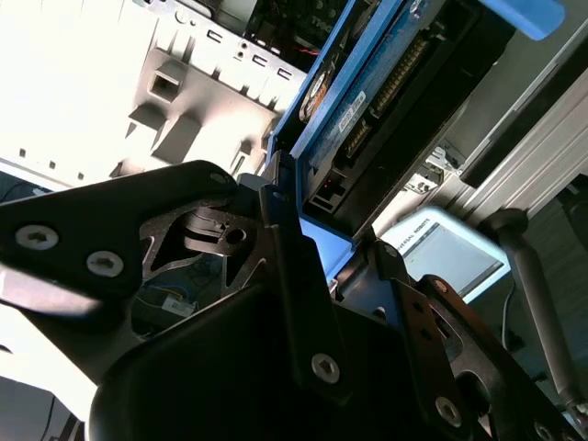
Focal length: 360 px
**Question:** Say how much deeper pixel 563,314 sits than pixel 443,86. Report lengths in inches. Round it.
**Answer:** 72 inches

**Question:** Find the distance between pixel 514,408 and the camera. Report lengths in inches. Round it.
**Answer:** 3 inches

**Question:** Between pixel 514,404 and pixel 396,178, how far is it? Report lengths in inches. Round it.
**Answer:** 3 inches

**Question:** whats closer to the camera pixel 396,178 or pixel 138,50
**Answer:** pixel 396,178

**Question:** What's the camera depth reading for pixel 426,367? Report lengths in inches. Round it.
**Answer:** 3 inches

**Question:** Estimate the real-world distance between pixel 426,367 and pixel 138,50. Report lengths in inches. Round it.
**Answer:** 19 inches

